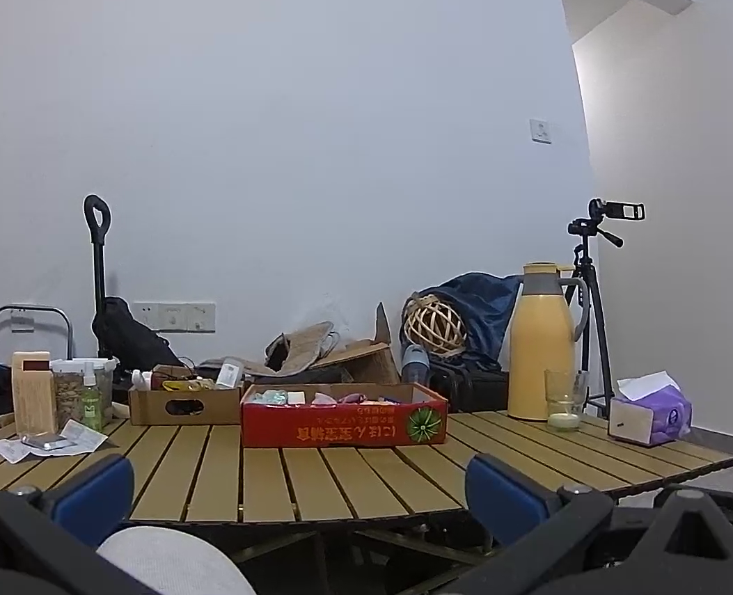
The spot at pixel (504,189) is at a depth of 1.74m.
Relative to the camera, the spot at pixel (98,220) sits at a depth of 1.29m.
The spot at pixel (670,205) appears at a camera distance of 2.45m.
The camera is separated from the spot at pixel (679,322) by 2.37m.
